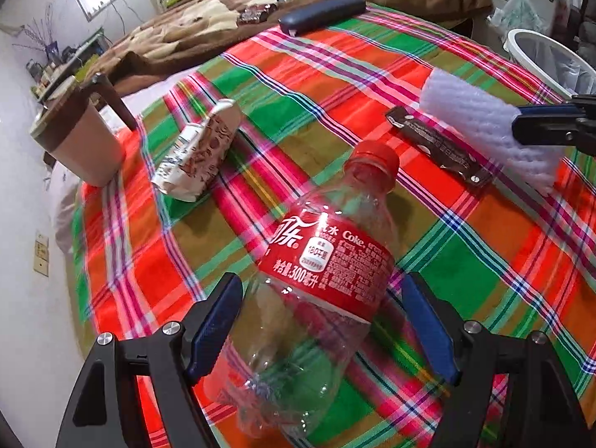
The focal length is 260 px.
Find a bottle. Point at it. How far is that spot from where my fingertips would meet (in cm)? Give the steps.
Where the fingertips would meet: pixel (324, 274), depth: about 13.1 cm
Bottle: pixel (314, 295), depth: about 9.1 cm
Ahead = object depth - fingertip depth = 9.1 - 13.1 = -4.0 cm
Right of the fingertips: about -0.4 cm
Down from the fingertips: about -0.2 cm
Straight-line distance = sqrt(ahead^2 + right^2 + down^2) = sqrt((-4.0)^2 + (-0.4)^2 + (-0.2)^2) = 4.0 cm
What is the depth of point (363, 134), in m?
0.192
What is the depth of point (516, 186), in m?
0.151
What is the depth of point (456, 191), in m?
0.158
